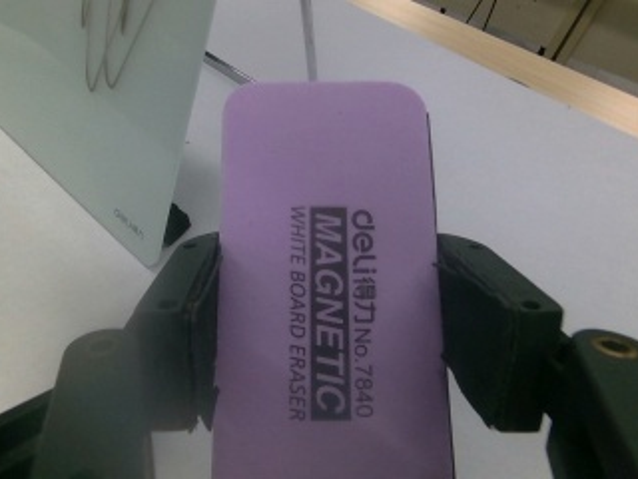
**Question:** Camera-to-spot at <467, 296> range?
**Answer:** approx. 0.077 meters

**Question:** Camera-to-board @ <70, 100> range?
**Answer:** approx. 0.190 meters

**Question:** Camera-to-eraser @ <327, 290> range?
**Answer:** approx. 0.082 meters

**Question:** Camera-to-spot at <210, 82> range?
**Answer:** approx. 0.290 meters

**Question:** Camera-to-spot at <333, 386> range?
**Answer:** approx. 0.079 meters

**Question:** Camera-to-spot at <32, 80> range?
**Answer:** approx. 0.203 meters

